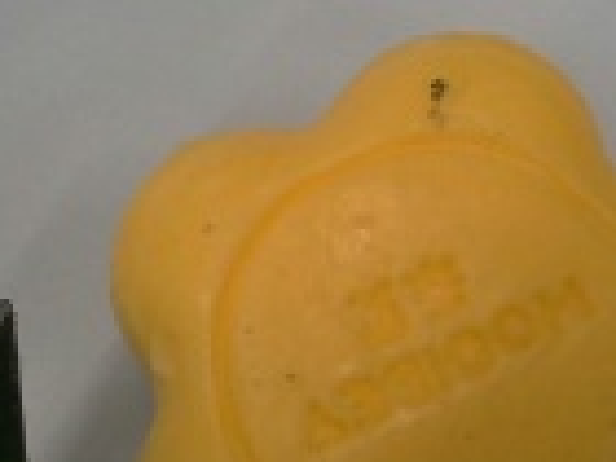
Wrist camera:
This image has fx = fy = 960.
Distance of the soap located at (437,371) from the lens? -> around 8.3 centimeters
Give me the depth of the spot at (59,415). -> around 11.8 centimeters
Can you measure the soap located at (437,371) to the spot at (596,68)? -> around 6.0 centimeters
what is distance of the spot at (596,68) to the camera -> around 12.6 centimeters
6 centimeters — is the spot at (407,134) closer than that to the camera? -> no
